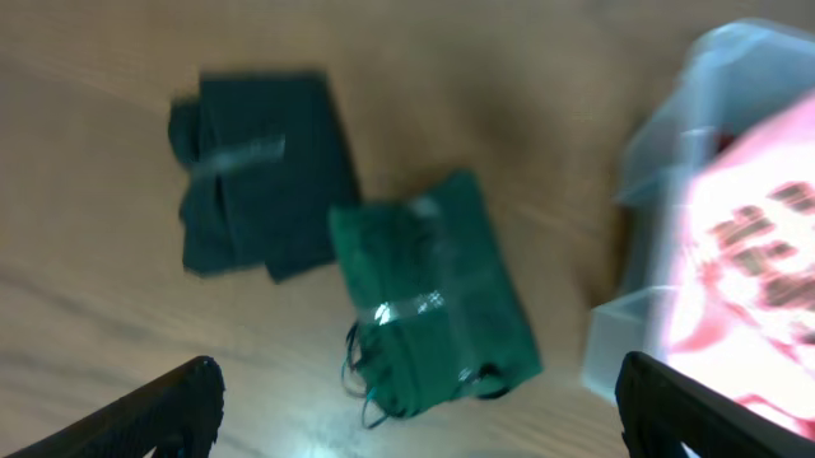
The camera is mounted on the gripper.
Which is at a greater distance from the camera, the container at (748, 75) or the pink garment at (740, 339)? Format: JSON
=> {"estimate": "container"}
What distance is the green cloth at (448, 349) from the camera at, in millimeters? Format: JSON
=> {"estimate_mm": 304}
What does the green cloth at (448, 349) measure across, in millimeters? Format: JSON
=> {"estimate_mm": 122}
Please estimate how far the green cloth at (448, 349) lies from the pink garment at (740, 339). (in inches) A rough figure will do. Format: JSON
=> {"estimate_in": 7}
